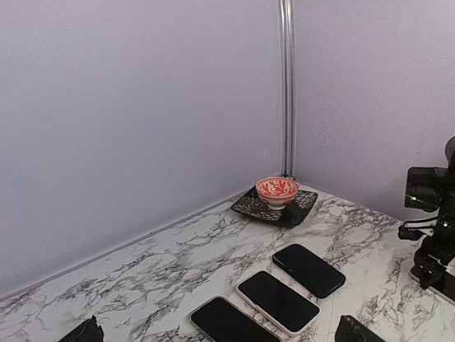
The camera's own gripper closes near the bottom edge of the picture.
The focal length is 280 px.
[request] Is the black-screened phone at (244, 339) located at the right of the gripper, in this picture? Write 1 for yes and 0 for no.
[reply] 1
[request] Forward distance along the tool axis, fingertips to the black-screened phone at (244, 339) in inches? Just the number.
[reply] 7.5
